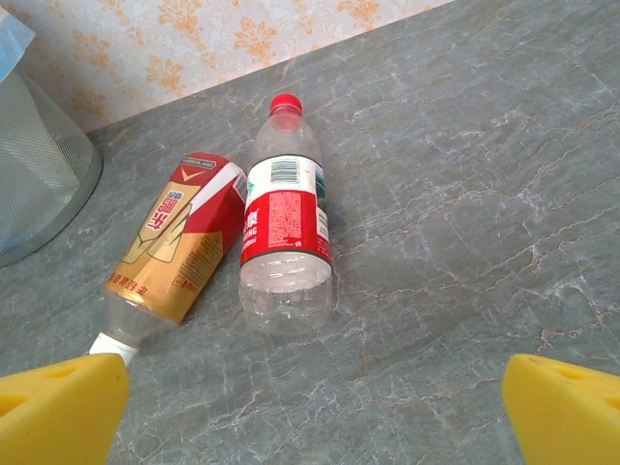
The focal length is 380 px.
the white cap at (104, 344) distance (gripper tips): 0.241 meters
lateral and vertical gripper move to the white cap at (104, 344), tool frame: 0.153 meters to the left, 0.123 meters down
